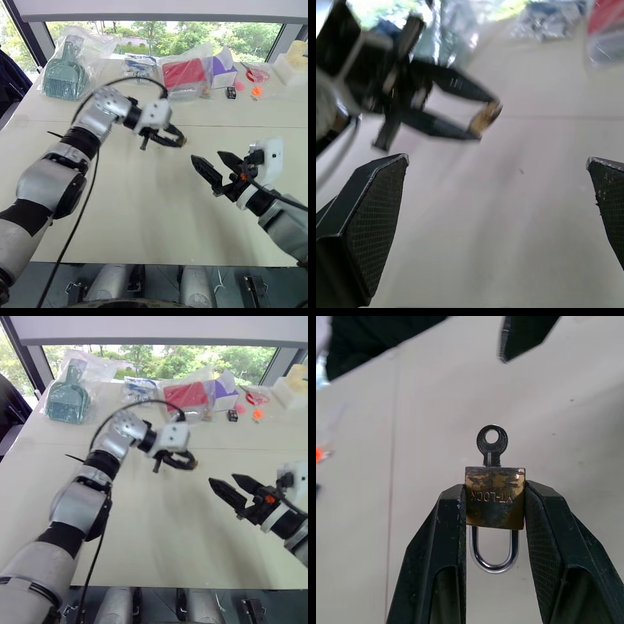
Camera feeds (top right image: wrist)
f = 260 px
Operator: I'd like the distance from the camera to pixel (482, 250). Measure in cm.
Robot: The camera is 25.1 cm from pixel (482, 250).
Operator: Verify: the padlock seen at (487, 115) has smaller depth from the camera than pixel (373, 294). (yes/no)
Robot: no
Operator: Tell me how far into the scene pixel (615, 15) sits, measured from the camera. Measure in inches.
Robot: 13.2 in or so.
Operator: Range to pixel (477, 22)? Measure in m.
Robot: Close to 0.539 m.
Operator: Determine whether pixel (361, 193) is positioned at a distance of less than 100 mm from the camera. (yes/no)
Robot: yes
